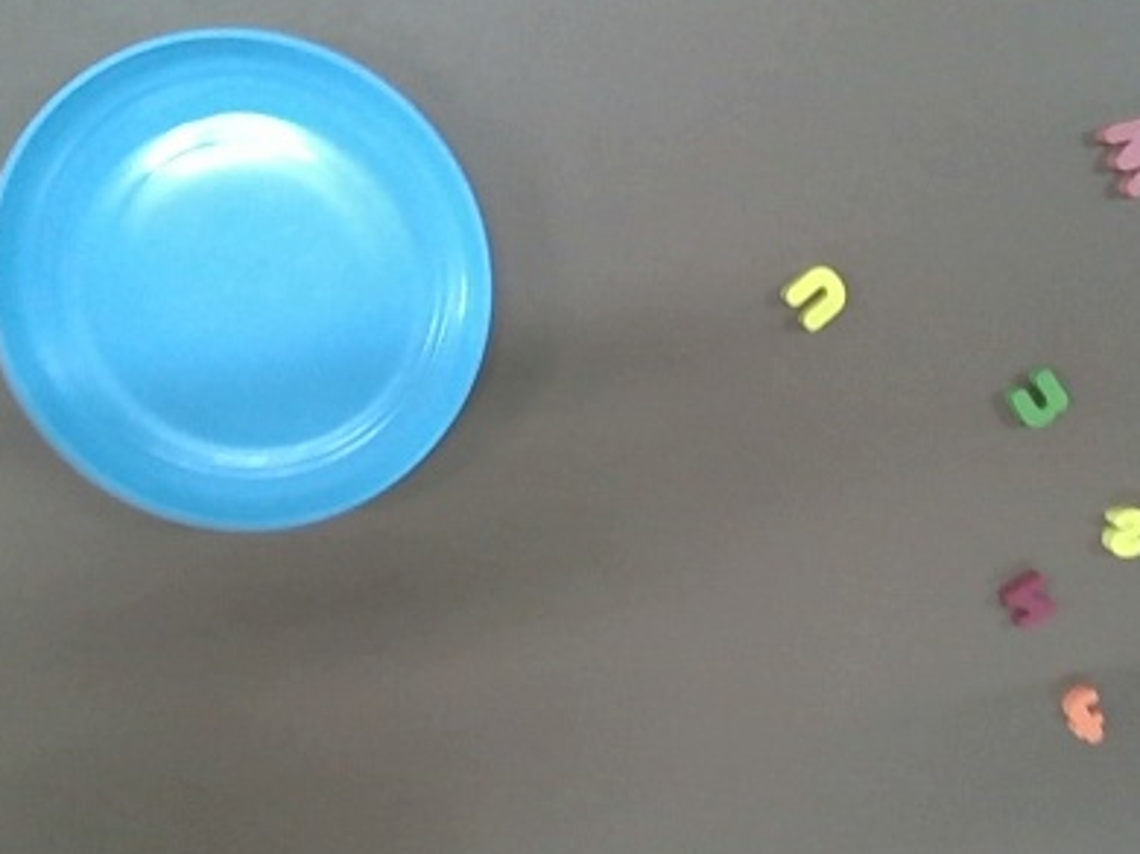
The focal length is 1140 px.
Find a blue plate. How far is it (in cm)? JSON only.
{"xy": [238, 285], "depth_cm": 46.7}
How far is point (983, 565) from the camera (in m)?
0.564
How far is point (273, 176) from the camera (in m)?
0.457
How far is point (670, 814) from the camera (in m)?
0.577
